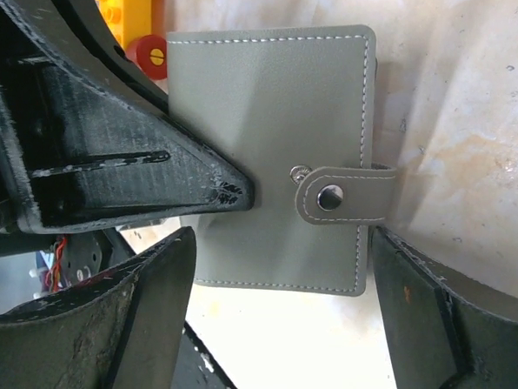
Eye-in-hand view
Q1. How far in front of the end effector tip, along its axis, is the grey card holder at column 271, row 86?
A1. 2.8 cm

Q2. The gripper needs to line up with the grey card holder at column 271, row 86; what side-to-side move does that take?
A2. Left by 0.4 cm

